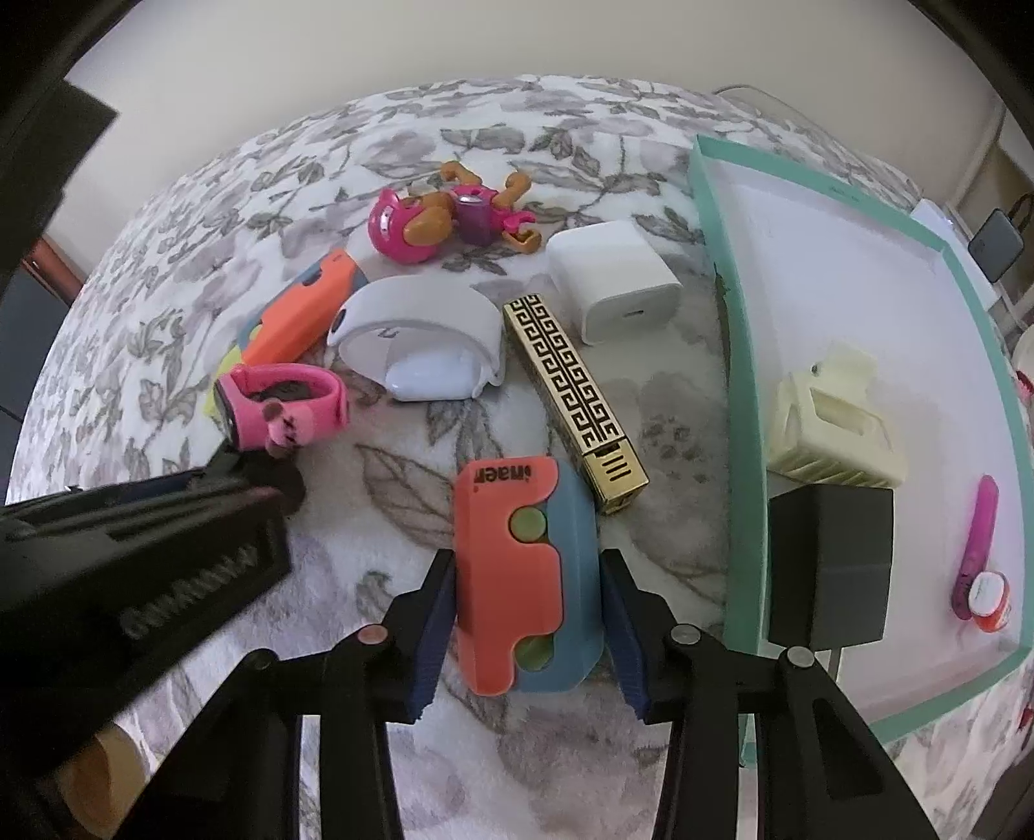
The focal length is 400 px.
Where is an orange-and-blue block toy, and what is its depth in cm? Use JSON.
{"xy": [529, 622], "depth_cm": 10.2}
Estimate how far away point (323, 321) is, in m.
0.156
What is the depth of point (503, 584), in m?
0.106
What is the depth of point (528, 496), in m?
0.115
